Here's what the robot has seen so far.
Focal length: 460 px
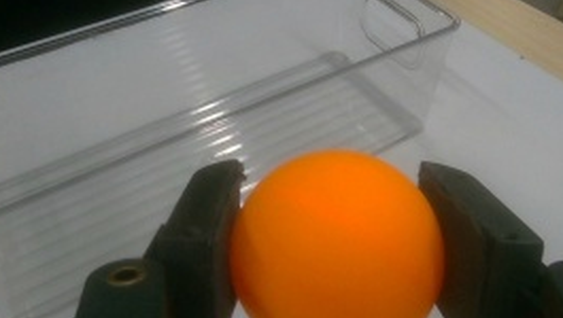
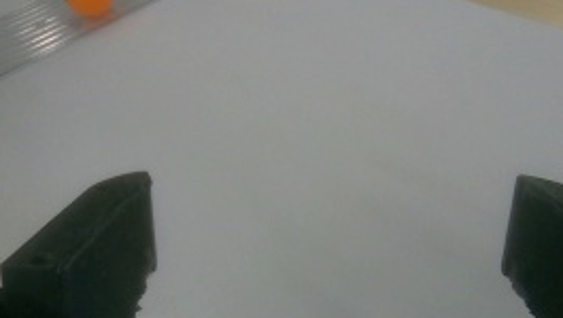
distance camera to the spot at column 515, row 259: 93 mm
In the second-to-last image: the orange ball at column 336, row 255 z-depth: 74 mm
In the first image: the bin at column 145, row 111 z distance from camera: 282 mm
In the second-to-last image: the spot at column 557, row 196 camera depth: 247 mm
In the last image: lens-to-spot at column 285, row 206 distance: 244 mm
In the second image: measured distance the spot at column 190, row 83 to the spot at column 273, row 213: 131 mm
